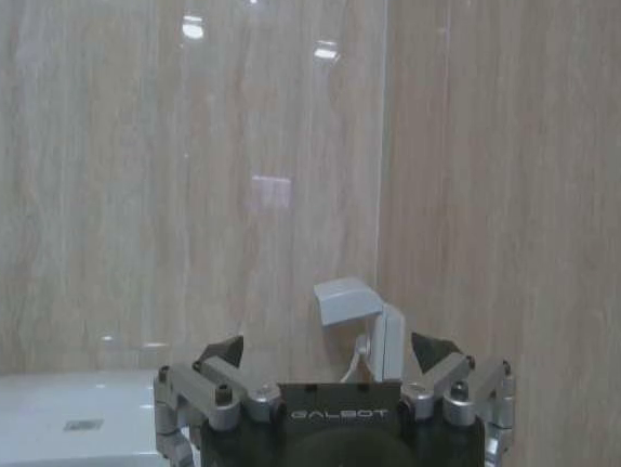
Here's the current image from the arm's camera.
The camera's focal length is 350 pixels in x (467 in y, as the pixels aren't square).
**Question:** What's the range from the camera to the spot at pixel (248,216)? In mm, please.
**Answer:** around 684 mm

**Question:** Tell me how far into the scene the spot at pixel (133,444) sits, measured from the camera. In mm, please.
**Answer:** around 399 mm

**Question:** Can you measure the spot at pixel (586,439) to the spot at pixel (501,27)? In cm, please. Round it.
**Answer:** around 31 cm

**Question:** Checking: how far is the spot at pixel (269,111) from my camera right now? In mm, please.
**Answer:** around 682 mm

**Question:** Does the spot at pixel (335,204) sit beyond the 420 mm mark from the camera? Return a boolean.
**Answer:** true

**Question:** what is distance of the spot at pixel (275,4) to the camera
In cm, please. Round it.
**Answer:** around 67 cm

